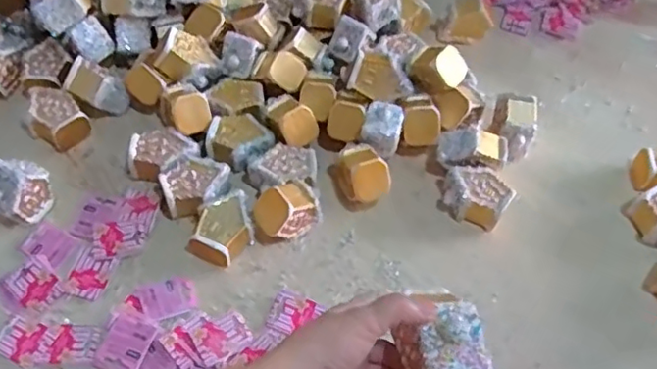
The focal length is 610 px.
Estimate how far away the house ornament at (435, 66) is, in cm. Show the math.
Opposite edges: (409, 69), (468, 69)
Real span ≈ 7.8 cm
Span in pixels = 468 − 409 = 59 px
Distance from the camera = focal length × real span / span in pixels = 610 × 7.8 / 59 = 80.6 cm
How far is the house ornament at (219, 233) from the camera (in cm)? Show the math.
Opposite edges: (227, 194), (226, 267)
Real span ≈ 8.6 cm
Span in pixels = √((227 − 226)² + (267 − 194)²) = 73 px
Distance from the camera = focal length × real span / span in pixels = 610 × 8.6 / 73 = 71.9 cm
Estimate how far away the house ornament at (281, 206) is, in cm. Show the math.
Opposite edges: (252, 211), (319, 211)
Real span ≈ 8.0 cm
Span in pixels = 319 − 252 = 67 px
Distance from the camera = focal length × real span / span in pixels = 610 × 8.0 / 67 = 72.8 cm
